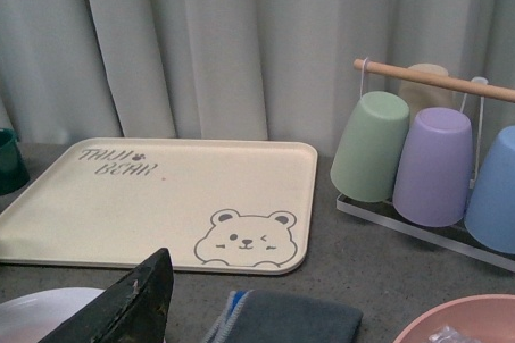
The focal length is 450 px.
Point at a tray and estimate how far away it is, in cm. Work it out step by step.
Position in the image: (226, 203)
Opposite edges: (18, 196), (311, 210)
Apparent size = sqrt((311 - 18)^2 + (210 - 196)^2) = 293 px
Actual size ≈ 38.9 cm
Distance from the camera = focal length * actual size / apparent size = 450 * 38.9 / 293 = 59.7 cm
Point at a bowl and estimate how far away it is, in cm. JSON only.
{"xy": [501, 320], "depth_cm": 32.5}
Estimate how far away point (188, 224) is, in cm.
55.7
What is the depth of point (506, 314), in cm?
32.3
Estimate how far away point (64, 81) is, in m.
0.67
